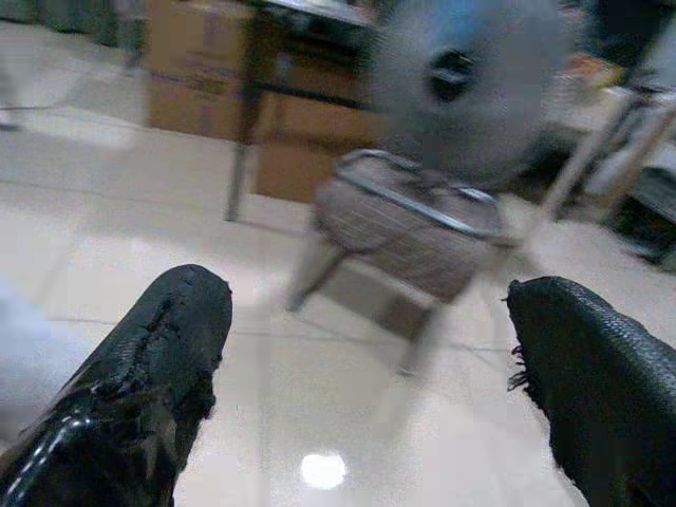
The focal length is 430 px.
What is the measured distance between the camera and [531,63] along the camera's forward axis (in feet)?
2.762

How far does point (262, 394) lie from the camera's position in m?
0.978

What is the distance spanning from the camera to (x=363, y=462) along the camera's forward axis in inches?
35.87

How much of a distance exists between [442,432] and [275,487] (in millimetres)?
405

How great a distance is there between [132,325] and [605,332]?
76 millimetres

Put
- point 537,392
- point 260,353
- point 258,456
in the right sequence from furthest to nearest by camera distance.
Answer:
point 260,353 > point 258,456 > point 537,392

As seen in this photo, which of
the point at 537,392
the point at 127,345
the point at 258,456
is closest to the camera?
the point at 127,345

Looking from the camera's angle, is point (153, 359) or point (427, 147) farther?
point (427, 147)

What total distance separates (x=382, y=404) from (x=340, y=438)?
0.144 metres

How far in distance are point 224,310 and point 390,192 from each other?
35.35 inches

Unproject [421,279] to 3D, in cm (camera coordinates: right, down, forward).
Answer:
(17.7, 6.3, 92.6)

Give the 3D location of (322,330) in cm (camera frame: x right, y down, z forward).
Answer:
(-4.5, 21.6, 117.0)

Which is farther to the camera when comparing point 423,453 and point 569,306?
point 423,453

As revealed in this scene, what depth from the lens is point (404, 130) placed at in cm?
95.4

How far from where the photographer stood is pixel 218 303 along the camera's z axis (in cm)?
9.0

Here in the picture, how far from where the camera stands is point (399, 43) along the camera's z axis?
0.902 metres

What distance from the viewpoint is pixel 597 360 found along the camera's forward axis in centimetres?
7.1

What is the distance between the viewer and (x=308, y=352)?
110.0 cm

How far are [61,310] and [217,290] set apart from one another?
1139 millimetres

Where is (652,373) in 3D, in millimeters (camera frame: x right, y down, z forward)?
(45, 18, 62)

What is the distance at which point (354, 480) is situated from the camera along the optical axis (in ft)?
2.886

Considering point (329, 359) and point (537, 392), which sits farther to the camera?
point (329, 359)
